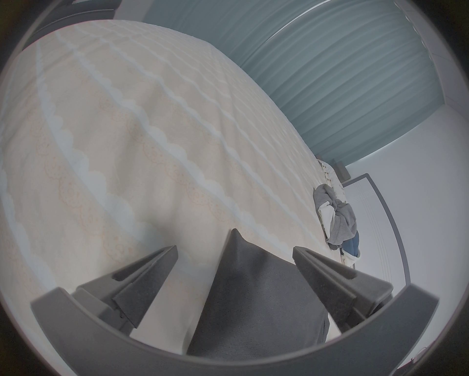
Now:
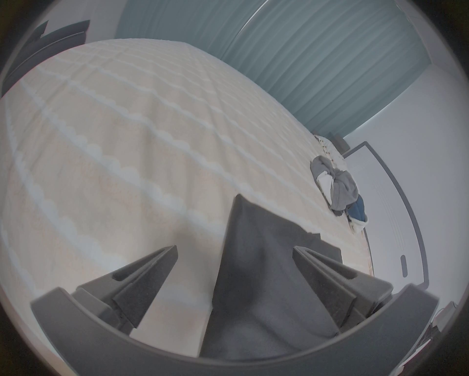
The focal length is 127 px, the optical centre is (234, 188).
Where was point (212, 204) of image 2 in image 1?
[202, 240]
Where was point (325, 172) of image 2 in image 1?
[327, 202]
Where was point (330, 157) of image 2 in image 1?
[331, 185]
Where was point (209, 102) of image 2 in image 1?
[221, 105]
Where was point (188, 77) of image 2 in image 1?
[204, 74]
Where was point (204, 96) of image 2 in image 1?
[217, 98]
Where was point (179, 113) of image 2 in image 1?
[183, 110]
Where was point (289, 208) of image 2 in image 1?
[290, 245]
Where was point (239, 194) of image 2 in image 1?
[235, 230]
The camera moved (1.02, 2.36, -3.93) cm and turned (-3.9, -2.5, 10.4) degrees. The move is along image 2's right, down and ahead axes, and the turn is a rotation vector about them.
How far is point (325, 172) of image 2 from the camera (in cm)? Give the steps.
Same point in image 1: (327, 202)
Lens distortion: too large to triangulate
Estimated depth ≈ 41.6 cm
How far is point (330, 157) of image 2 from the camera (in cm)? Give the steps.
Same point in image 1: (331, 185)
Lens distortion: too large to triangulate
Estimated depth ≈ 89.3 cm
